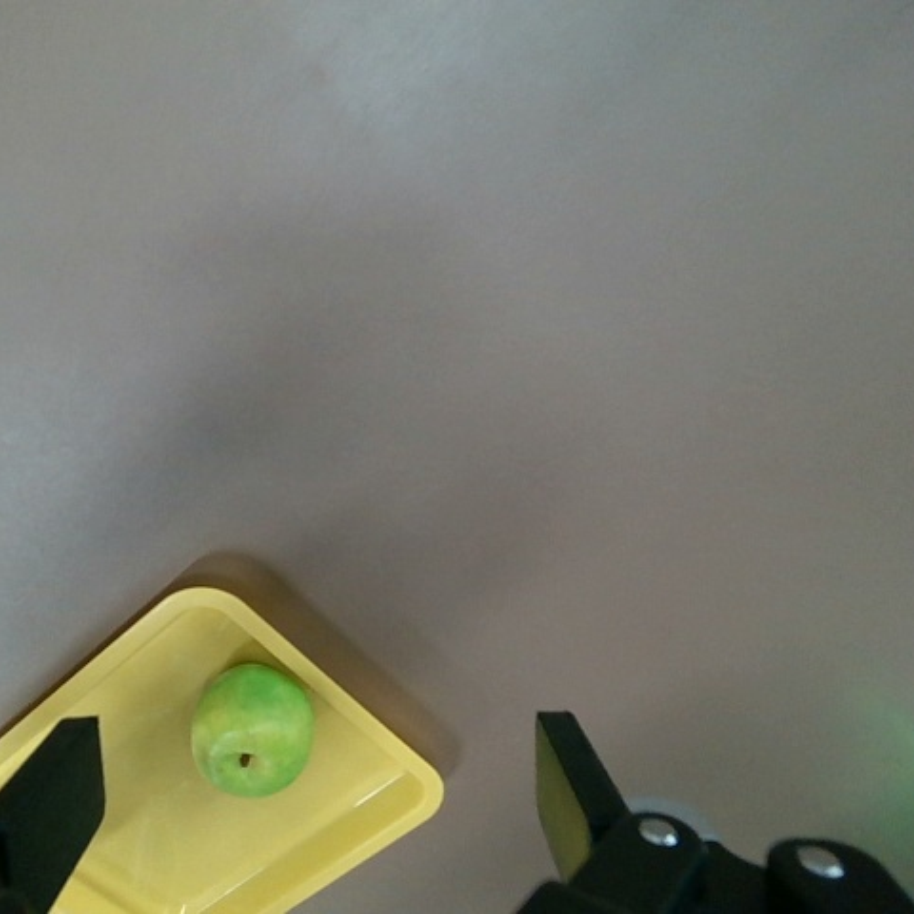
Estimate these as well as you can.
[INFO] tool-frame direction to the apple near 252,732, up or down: down
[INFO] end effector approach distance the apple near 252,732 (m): 0.28
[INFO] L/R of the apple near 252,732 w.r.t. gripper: left
